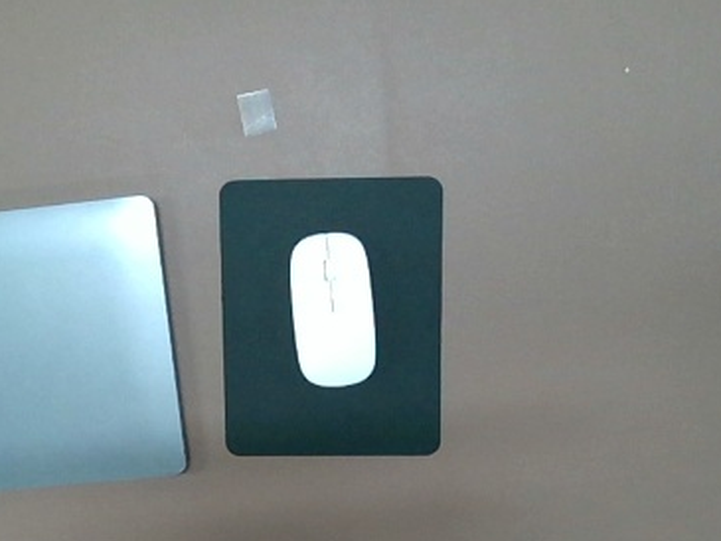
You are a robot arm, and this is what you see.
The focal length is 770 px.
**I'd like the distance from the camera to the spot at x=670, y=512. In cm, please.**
It's roughly 58.8 centimetres from the lens.

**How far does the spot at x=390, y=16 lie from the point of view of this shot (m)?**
Maybe 0.568 metres.

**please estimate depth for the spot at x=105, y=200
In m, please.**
Somewhere near 0.553 metres.

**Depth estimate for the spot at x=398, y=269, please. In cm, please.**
Close to 57.1 centimetres.

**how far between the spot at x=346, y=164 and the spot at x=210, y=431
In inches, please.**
Around 8.8 inches, point to point.

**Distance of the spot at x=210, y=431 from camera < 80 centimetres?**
yes

